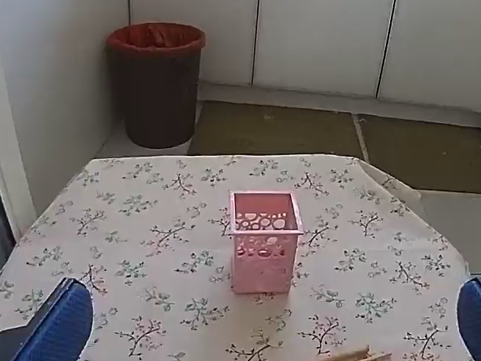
Would the brown trash bin at (153, 58) sit on the left once the photo is rotated through 180 degrees?
No
If the brown trash bin at (153, 58) were pushed sideways toward the image's middle, would it go left or right?
Right
